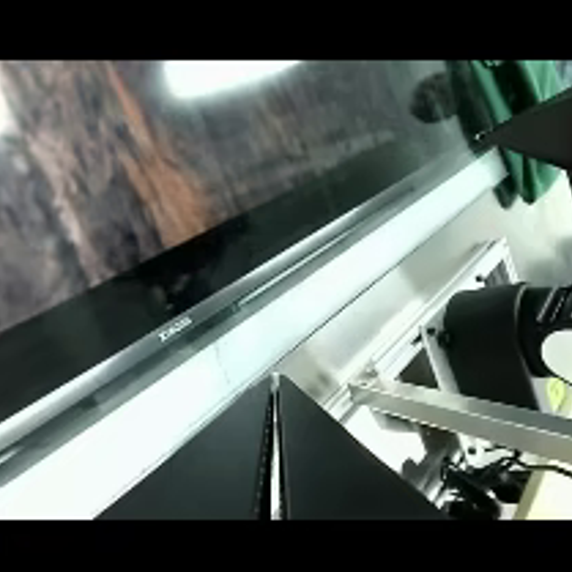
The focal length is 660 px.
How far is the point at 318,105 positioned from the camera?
22.52 inches

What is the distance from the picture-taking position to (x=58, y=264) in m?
0.360

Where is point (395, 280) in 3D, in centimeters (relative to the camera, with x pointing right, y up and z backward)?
(10.3, 0.5, -62.5)

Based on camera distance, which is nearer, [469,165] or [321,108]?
[321,108]

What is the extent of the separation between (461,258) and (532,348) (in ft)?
0.617

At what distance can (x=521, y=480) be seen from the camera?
708 mm

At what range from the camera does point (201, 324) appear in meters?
0.441

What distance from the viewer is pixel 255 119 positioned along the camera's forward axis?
50.4 cm

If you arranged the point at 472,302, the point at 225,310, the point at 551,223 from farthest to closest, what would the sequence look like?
the point at 551,223
the point at 472,302
the point at 225,310

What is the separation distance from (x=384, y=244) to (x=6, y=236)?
0.371m

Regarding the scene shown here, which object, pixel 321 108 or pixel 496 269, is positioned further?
pixel 496 269

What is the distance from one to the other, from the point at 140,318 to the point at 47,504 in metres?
0.121

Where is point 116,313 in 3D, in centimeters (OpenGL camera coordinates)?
(-10.1, -1.6, -39.0)

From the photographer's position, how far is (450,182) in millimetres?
747

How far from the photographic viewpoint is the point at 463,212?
2.525ft

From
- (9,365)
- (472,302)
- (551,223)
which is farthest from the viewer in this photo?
(551,223)

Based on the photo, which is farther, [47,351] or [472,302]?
[472,302]

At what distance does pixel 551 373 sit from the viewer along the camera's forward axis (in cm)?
58.6

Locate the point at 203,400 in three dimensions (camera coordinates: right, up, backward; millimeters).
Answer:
(-53, -74, -420)

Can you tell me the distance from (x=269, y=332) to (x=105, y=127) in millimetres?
180

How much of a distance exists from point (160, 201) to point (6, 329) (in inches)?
5.17

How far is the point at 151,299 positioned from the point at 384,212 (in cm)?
30.8

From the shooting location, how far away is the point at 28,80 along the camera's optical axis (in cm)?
35.5
